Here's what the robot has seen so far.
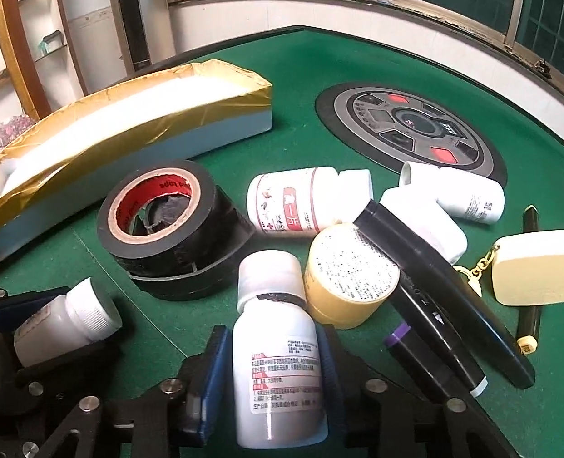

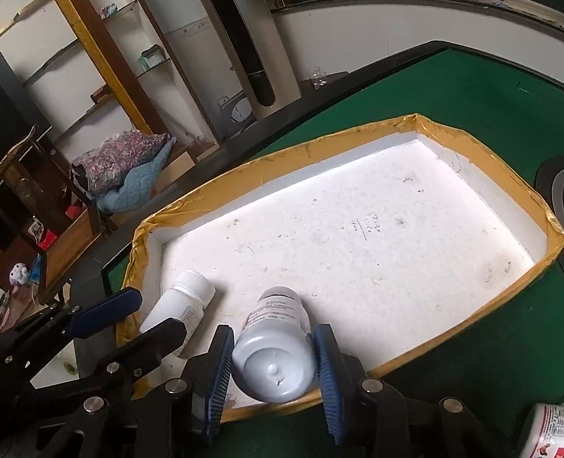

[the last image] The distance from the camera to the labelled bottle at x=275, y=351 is 9.4 cm.
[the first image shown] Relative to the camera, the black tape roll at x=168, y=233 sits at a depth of 11.3 cm.
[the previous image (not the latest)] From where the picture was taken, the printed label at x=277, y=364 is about 8.8 cm away.
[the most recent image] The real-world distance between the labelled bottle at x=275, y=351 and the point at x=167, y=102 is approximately 192.6 cm.
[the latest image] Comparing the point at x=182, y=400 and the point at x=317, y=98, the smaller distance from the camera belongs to the point at x=182, y=400.
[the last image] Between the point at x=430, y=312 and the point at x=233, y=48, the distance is 176.7 cm.
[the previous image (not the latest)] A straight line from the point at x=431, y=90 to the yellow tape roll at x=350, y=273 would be 42.0 cm long.
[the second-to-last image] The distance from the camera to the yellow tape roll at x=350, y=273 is 11.3 cm.
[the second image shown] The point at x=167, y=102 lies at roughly 162.4 cm from the camera.
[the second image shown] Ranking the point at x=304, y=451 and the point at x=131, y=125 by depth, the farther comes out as the point at x=131, y=125.
